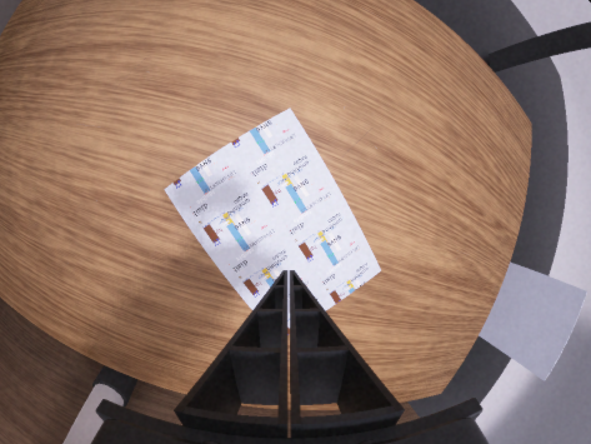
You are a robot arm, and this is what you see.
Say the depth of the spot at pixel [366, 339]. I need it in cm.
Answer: 40 centimeters.
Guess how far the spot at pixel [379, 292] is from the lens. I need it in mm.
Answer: Roughly 383 millimeters.
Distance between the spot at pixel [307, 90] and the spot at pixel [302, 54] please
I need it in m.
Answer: Approximately 0.07 meters.
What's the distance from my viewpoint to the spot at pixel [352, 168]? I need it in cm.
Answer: Estimated at 34 centimeters.
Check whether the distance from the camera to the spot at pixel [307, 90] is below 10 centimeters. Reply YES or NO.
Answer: NO
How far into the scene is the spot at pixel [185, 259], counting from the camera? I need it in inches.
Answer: About 12 inches.
